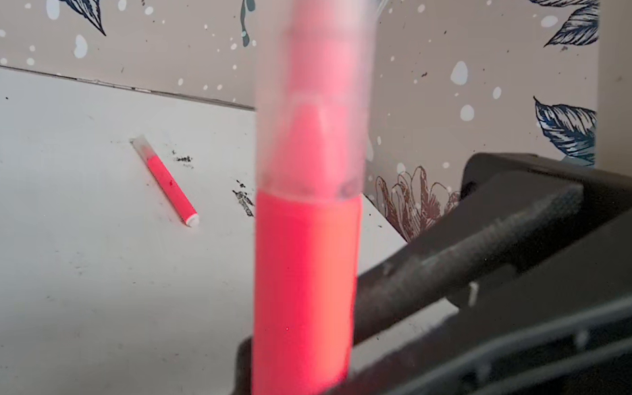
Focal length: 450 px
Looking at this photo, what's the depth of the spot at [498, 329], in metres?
0.068 metres
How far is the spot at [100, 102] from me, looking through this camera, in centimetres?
56.2 centimetres
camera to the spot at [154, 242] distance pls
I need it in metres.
0.430 metres
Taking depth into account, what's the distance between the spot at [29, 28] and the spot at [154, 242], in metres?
0.318 metres
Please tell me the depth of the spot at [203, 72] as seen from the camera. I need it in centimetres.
74.6 centimetres
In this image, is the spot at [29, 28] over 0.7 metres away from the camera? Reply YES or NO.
NO
